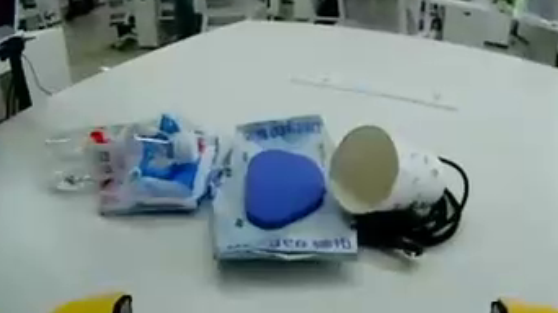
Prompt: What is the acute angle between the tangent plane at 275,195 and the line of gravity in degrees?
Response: 86 degrees

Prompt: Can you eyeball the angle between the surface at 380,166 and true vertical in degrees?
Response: 19 degrees

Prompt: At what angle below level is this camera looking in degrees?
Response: 32 degrees

